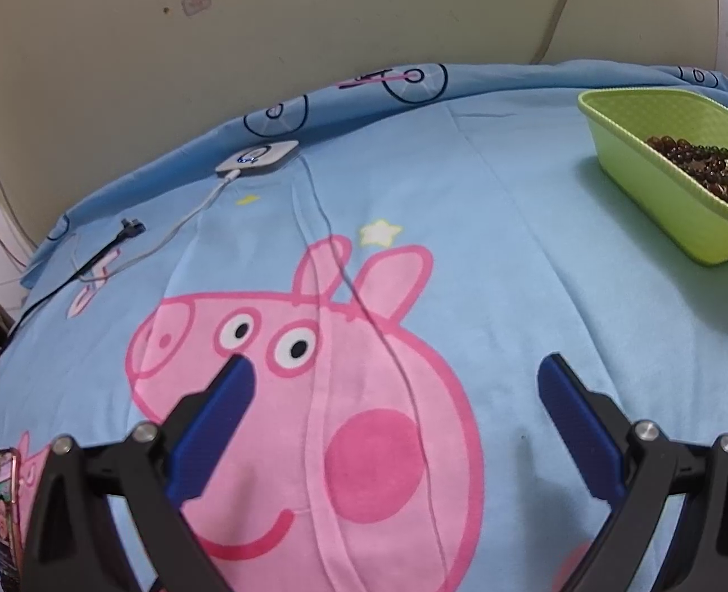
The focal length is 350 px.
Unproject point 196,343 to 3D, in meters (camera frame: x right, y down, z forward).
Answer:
(-0.105, 0.031, 0.199)

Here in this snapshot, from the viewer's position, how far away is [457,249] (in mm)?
190

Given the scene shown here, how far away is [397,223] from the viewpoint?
0.220m

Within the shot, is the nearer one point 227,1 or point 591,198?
point 591,198

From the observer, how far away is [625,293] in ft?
0.453

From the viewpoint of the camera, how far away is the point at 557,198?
0.196 meters

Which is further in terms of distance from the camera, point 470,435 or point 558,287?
point 558,287

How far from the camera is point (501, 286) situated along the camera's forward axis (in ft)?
0.544

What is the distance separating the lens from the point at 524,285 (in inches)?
6.36

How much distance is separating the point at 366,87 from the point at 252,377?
31.7cm

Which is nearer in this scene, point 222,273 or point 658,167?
point 658,167

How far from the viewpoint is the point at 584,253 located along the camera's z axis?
0.162 m

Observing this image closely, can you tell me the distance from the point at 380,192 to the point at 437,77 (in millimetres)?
169

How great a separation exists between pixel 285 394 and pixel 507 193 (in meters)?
0.186

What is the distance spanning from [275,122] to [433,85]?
17.6cm

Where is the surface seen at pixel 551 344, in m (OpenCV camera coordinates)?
(0.083, 0.023, 0.137)

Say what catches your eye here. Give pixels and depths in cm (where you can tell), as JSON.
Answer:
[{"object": "phone", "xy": [5, 518]}, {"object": "thin silver chain", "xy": [385, 338]}, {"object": "black cable", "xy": [109, 248]}, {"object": "light green plastic basket", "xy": [666, 192], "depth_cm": 12.8}]

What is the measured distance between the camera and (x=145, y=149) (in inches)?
14.54
